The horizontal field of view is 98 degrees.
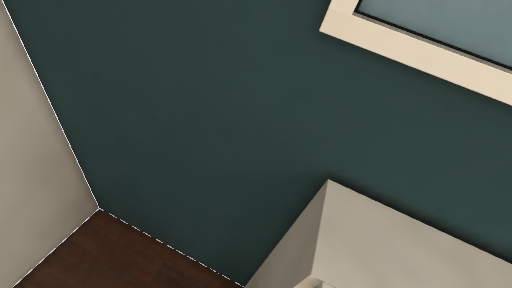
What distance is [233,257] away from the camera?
1.058 m

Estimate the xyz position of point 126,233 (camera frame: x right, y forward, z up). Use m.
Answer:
(-0.749, 1.295, -0.517)

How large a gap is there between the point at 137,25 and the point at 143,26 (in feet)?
0.054

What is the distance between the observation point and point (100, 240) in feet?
4.063

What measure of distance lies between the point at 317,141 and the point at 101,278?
1.297 m

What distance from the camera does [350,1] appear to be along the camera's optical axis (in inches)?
12.31

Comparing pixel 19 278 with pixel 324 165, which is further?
pixel 19 278

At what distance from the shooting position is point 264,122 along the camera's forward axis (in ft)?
1.724

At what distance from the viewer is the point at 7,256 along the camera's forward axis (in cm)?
93.5

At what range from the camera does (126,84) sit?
0.621 m

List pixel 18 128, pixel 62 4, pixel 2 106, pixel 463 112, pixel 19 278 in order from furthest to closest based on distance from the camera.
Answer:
pixel 19 278, pixel 18 128, pixel 2 106, pixel 62 4, pixel 463 112

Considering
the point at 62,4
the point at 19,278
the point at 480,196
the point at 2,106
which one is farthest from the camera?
the point at 19,278

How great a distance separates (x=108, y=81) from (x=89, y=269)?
1045 millimetres

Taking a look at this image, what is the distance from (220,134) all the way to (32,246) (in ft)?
3.735

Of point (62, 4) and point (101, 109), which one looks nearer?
point (62, 4)

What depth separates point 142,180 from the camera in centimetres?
93.0

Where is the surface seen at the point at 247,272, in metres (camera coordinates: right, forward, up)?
(-0.042, 1.104, -0.634)

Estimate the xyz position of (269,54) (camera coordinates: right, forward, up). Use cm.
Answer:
(2.6, 42.6, 17.0)

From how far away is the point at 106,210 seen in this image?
1331 millimetres

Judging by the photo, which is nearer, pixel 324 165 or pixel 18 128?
pixel 324 165

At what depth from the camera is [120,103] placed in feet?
2.232

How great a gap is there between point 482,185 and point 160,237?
1.360 m

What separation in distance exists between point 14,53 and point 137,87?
1.393 ft
